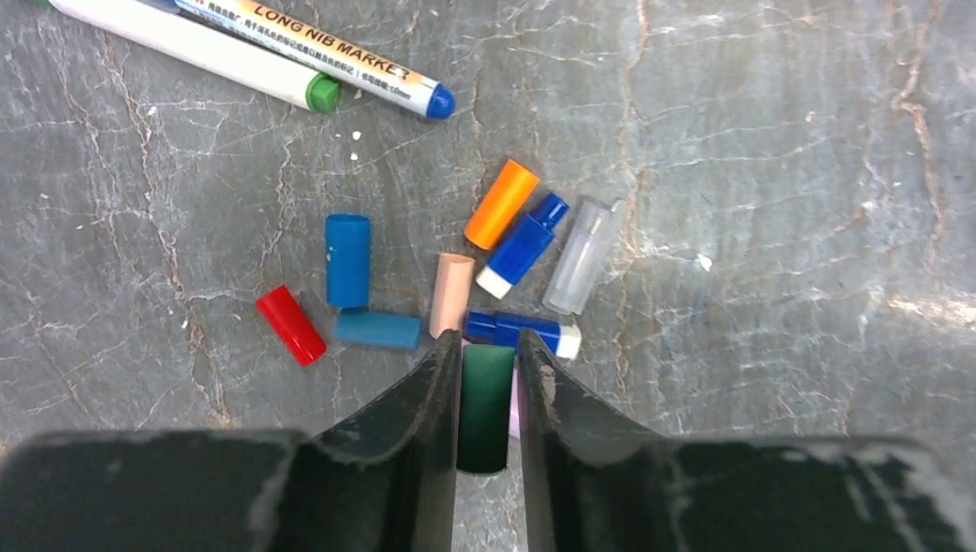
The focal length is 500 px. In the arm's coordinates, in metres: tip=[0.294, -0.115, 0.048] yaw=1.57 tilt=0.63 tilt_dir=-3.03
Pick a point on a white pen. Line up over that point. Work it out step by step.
White pen: at (147, 23)
Spot straight below the gripper: (489, 339)
Error right in the image: about -0.110 m
Error up in the image: about 0.095 m
Image right, in the arm's axes = (cos(yaw), sin(yaw)) = (cos(1.57), sin(1.57)) = (0.001, 1.000)
Image up, in the arm's axes = (-sin(yaw), cos(yaw)) = (-1.000, 0.001)
Move = error right * image right + error up * image up = -0.110 * (0.001, 1.000) + 0.095 * (-1.000, 0.001) = (-0.095, -0.110) m
Target = tip + move = (0.294, -0.115) + (-0.095, -0.110) = (0.199, -0.225) m
Length of the move = sqrt((-0.095)^2 + (-0.110)^2) = 0.145 m
Lined up before the move (within 0.02 m)? 0.145 >= 0.02, so no
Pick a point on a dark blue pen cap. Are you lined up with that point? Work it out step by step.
Dark blue pen cap: at (550, 209)
Spot straight below the gripper: (489, 339)
Error right in the image: about 0.019 m
Error up in the image: about 0.035 m
Image right, in the arm's axes = (cos(yaw), sin(yaw)) = (cos(1.57), sin(1.57)) = (0.001, 1.000)
Image up, in the arm's axes = (-sin(yaw), cos(yaw)) = (-1.000, 0.001)
Move = error right * image right + error up * image up = 0.019 * (0.001, 1.000) + 0.035 * (-1.000, 0.001) = (-0.035, 0.019) m
Target = tip + move = (0.294, -0.115) + (-0.035, 0.019) = (0.259, -0.096) m
Length of the move = sqrt((-0.035)^2 + 0.019^2) = 0.040 m
Lined up (within 0.02 m)? 0.040 >= 0.02, so no
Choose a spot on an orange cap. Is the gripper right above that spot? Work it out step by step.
Orange cap: at (513, 186)
Spot straight below the gripper: (489, 339)
Error right in the image: about 0.006 m
Error up in the image: about 0.043 m
Image right, in the arm's axes = (cos(yaw), sin(yaw)) = (cos(1.57), sin(1.57)) = (0.001, 1.000)
Image up, in the arm's axes = (-sin(yaw), cos(yaw)) = (-1.000, 0.001)
Move = error right * image right + error up * image up = 0.006 * (0.001, 1.000) + 0.043 * (-1.000, 0.001) = (-0.043, 0.006) m
Target = tip + move = (0.294, -0.115) + (-0.043, 0.006) = (0.251, -0.109) m
Length of the move = sqrt((-0.043)^2 + 0.006^2) = 0.043 m
Lined up (within 0.02 m)? 0.043 >= 0.02, so no
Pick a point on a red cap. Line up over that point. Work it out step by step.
Red cap: at (282, 313)
Spot straight below the gripper: (489, 339)
Error right in the image: about -0.078 m
Error up in the image: about -0.003 m
Image right, in the arm's axes = (cos(yaw), sin(yaw)) = (cos(1.57), sin(1.57)) = (0.001, 1.000)
Image up, in the arm's axes = (-sin(yaw), cos(yaw)) = (-1.000, 0.001)
Move = error right * image right + error up * image up = -0.078 * (0.001, 1.000) + (-0.003) * (-1.000, 0.001) = (0.003, -0.078) m
Target = tip + move = (0.294, -0.115) + (0.003, -0.078) = (0.297, -0.193) m
Length of the move = sqrt(0.003^2 + (-0.078)^2) = 0.078 m
Lined up before the move (within 0.02 m)? 0.078 >= 0.02, so no
